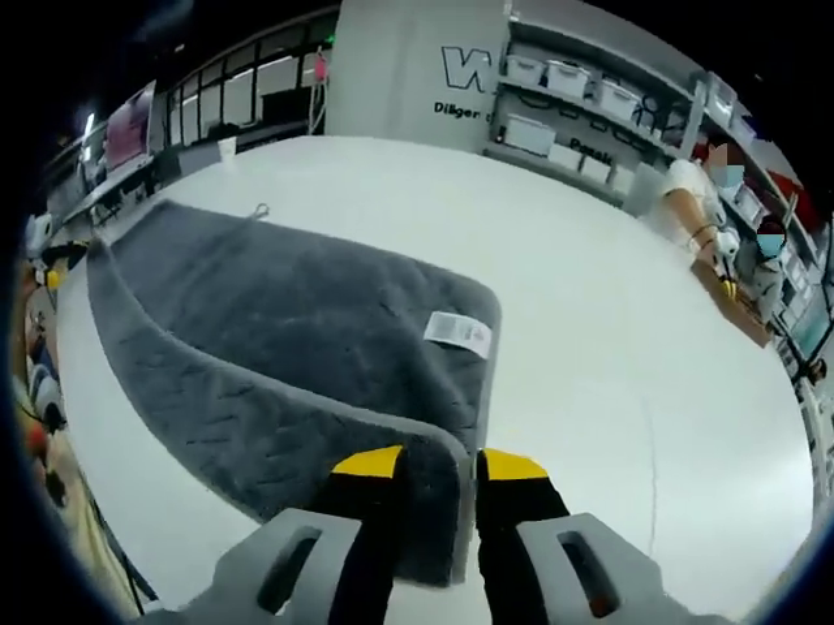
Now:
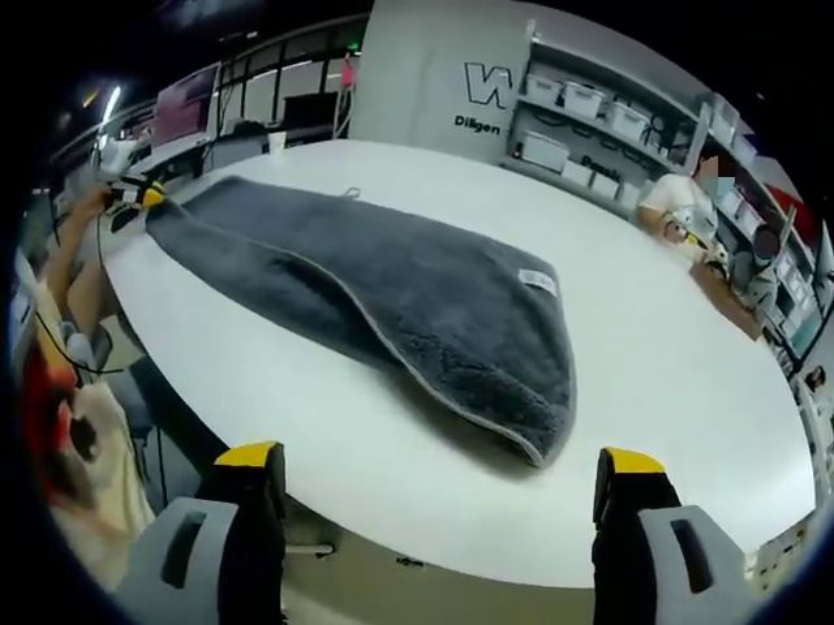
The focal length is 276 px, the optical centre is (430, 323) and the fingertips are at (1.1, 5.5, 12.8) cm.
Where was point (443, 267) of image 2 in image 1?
[312, 323]
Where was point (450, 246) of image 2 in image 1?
[339, 285]
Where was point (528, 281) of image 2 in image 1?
[438, 338]
